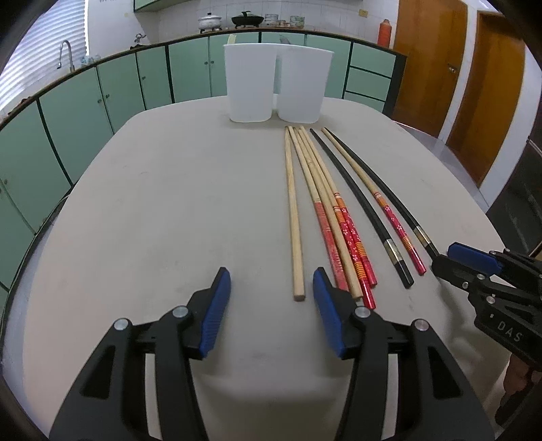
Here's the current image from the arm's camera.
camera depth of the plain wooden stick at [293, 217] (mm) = 159
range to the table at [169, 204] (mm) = 167
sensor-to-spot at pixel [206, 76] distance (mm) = 1539
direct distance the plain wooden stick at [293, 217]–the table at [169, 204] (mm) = 107
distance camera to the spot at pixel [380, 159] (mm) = 235
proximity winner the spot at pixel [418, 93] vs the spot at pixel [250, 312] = spot at pixel [250, 312]
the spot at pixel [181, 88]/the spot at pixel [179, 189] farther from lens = spot at pixel [181, 88]
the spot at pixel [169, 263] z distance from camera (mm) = 130
